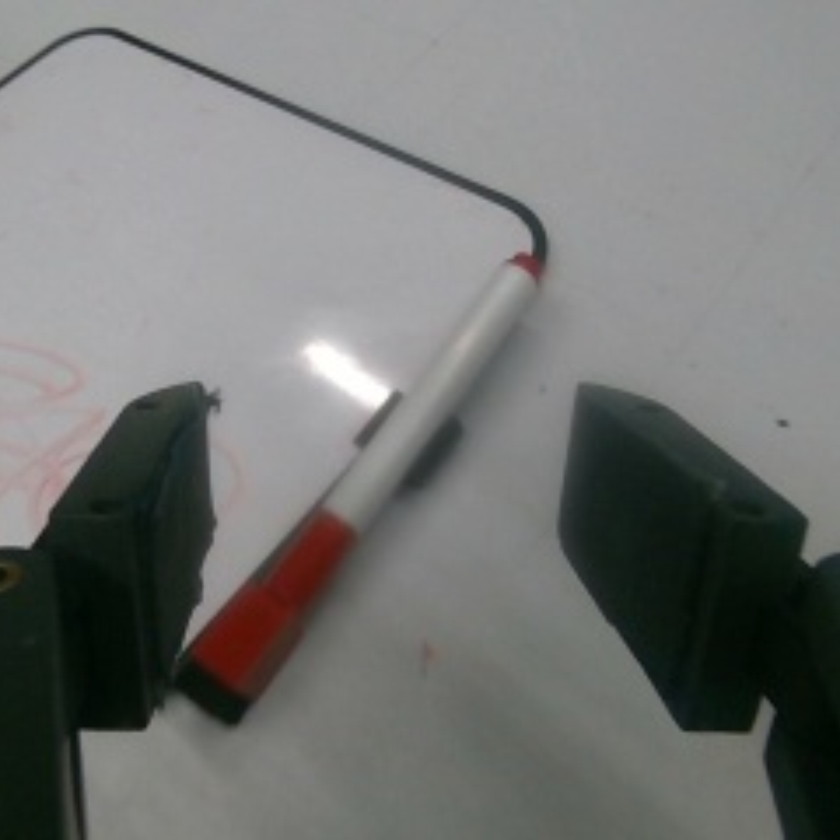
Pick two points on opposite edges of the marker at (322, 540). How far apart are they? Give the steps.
True span ≈ 12.5 cm
Opposite edges: (199, 705), (533, 260)
Apparent span = √((533 − 199)² + (705 − 260)²) = 556 px
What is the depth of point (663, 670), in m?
0.084
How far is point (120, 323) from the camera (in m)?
0.202
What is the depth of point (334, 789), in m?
0.140
